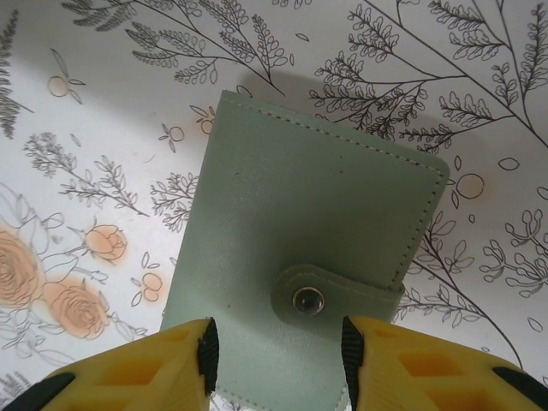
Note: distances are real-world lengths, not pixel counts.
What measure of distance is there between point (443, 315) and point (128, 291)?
131 mm

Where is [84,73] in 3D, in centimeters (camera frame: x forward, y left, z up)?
(12.8, 7.5, 5.1)

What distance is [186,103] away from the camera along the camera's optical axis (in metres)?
0.125

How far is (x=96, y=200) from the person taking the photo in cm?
13.9

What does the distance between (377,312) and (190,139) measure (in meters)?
0.090

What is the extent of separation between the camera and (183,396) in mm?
62

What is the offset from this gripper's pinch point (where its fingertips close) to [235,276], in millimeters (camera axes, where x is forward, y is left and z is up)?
(17, 15, 12)

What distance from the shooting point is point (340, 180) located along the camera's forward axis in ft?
0.321

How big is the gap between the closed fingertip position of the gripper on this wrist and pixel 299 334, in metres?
0.019

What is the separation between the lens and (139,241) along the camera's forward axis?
140mm

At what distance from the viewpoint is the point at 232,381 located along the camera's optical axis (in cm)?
12.9

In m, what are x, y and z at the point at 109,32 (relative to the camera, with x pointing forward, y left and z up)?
(0.123, 0.062, 0.065)

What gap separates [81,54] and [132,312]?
0.109 metres

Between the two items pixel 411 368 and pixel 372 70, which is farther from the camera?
pixel 372 70

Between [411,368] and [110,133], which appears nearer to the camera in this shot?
[411,368]

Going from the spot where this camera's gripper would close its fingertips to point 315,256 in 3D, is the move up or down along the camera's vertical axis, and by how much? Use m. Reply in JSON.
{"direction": "up", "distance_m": 0.020}

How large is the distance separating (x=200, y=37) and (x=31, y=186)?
97mm

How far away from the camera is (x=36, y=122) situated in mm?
136

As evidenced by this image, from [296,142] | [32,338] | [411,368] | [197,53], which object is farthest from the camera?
[32,338]

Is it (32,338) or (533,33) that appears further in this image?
(32,338)

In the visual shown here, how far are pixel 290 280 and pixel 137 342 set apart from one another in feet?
0.152

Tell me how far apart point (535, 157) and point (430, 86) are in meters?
0.043

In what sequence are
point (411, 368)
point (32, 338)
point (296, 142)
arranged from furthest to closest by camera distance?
point (32, 338) > point (296, 142) > point (411, 368)

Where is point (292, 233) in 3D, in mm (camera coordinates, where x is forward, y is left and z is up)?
(103, -5, -9)

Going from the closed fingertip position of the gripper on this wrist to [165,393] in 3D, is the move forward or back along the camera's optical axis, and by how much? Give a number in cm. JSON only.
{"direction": "back", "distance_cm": 3.7}

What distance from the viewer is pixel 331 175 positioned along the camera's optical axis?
98 mm

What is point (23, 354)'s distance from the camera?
164mm
